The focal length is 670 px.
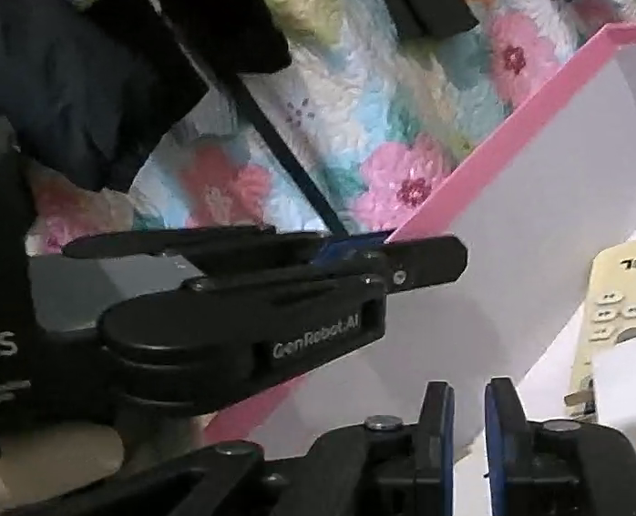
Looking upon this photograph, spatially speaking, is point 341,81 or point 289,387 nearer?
point 289,387

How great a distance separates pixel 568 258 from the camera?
324 mm

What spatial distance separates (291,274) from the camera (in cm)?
20.7

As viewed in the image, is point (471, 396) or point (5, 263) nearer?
point (5, 263)

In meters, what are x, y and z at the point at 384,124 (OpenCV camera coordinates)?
(0.085, -0.178, 0.890)

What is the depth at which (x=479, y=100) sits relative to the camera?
1051 mm

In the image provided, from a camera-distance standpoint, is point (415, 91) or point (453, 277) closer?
point (453, 277)

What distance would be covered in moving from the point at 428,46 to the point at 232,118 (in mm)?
341

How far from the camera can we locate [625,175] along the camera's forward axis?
335 millimetres

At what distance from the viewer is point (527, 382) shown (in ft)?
1.050

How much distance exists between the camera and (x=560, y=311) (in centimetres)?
32.9

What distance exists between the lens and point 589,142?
1.039ft

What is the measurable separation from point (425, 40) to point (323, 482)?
39.62 inches

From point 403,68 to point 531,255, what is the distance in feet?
2.226

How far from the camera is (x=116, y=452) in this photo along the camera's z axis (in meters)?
0.185

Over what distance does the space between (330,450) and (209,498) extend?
20mm

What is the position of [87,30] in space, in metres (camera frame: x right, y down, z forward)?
(-0.203, -0.189, 0.537)

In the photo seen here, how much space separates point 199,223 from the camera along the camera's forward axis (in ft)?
2.881

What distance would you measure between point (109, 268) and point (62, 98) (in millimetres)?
379

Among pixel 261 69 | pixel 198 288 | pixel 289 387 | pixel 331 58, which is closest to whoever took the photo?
pixel 198 288

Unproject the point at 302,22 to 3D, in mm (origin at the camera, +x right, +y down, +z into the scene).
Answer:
(-28, -295, 825)

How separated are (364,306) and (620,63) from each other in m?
0.207

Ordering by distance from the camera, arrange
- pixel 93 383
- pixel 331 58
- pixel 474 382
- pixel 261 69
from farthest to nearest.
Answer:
pixel 331 58
pixel 261 69
pixel 474 382
pixel 93 383
